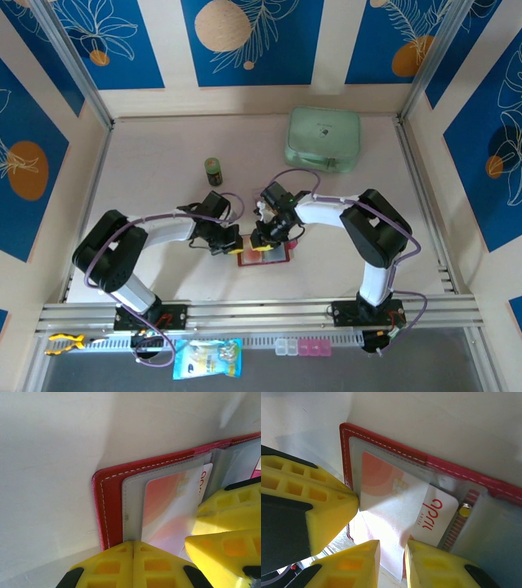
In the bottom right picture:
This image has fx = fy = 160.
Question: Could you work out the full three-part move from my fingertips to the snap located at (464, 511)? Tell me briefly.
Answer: 28 millimetres to the right, 36 millimetres up and 16 millimetres back, gripper frame.

